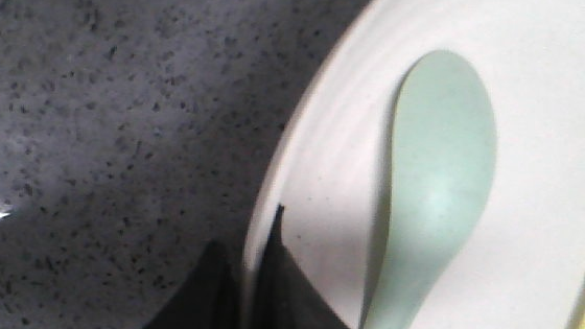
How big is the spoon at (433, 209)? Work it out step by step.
Physical size ≈ 8.5 cm
Opposite edges: (419, 307), (456, 56)
Size in the image = sqrt((456 - 419)^2 + (307 - 56)^2) = 254 px
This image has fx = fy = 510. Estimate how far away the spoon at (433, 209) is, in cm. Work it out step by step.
Depth = focal length * physical size / size in the image = 510 * 8.5 / 254 = 17.1 cm
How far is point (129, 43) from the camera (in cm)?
15.0
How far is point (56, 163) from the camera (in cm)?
14.7
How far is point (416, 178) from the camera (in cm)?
16.8
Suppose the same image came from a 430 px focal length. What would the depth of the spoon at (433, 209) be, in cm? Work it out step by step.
Depth = focal length * physical size / size in the image = 430 * 8.5 / 254 = 14.4 cm
